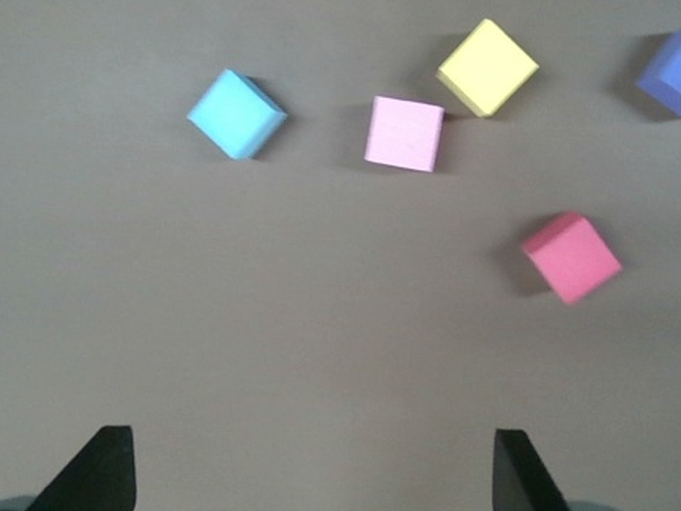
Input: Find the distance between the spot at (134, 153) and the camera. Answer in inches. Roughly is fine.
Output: Roughly 26 in.
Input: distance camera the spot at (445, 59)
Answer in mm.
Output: That's 598 mm.
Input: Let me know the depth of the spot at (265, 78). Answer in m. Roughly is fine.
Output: Somewhere near 0.62 m.
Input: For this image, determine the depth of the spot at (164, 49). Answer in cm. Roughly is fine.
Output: I'd estimate 63 cm.
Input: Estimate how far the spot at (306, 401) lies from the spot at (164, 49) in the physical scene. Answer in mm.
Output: Roughly 404 mm.
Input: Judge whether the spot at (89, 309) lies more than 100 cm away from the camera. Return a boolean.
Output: false
